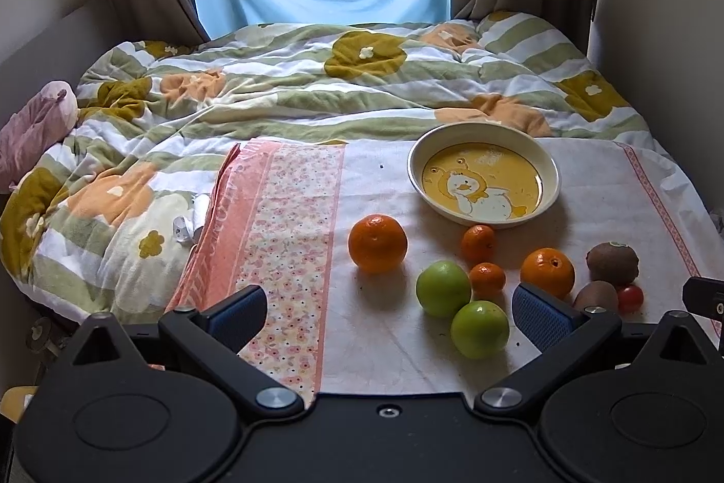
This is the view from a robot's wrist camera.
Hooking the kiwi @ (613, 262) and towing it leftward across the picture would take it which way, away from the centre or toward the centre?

toward the centre

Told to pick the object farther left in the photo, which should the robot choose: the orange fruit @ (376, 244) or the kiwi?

the orange fruit

